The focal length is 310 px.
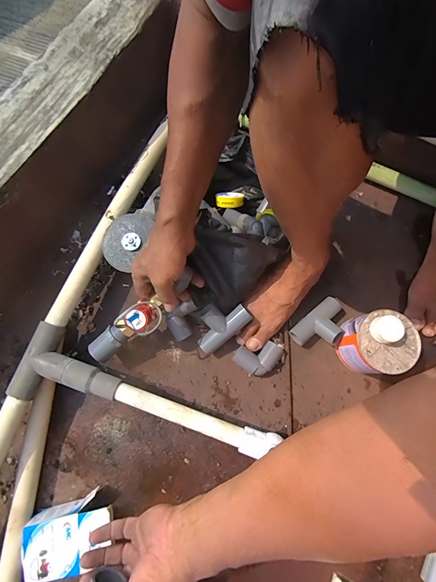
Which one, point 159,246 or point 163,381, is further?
point 163,381

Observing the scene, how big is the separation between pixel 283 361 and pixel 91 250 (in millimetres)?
384

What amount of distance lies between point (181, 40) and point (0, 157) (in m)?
0.310

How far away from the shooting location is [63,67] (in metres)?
0.495

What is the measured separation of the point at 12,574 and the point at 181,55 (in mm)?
720

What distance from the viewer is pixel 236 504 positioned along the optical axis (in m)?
0.287

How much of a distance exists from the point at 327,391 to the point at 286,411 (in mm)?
84

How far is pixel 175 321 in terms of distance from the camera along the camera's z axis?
1.735 feet

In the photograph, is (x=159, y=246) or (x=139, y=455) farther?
(x=139, y=455)

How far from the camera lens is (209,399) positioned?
541 millimetres

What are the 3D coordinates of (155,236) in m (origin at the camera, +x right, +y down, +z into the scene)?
(-0.083, -0.072, 0.410)

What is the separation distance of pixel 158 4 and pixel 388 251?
24.18 inches

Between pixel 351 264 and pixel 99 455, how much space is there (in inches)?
22.68

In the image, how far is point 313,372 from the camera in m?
0.560

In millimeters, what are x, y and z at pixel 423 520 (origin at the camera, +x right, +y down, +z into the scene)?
(130, 145, 196)

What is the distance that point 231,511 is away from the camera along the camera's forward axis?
0.288 m

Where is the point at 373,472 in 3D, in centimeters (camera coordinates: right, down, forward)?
(11.0, 12.8, 21.9)

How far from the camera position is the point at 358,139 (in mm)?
257

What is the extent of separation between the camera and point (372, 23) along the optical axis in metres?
0.178

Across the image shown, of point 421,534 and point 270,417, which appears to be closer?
point 421,534

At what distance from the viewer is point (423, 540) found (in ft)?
0.651

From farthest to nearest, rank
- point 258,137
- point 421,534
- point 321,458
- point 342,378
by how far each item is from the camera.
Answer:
1. point 342,378
2. point 258,137
3. point 321,458
4. point 421,534

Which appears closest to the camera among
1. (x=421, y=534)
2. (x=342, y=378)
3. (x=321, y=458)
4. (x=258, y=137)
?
(x=421, y=534)
